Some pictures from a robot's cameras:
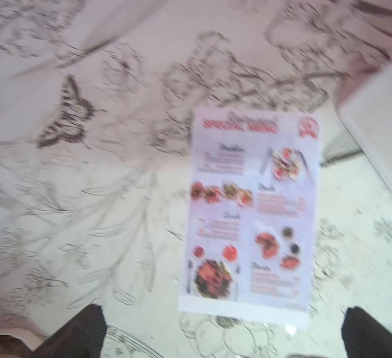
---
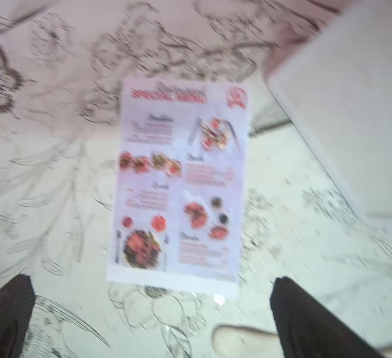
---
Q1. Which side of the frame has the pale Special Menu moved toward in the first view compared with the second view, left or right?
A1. right

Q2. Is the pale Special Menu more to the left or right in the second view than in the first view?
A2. left

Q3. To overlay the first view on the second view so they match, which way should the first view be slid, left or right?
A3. left

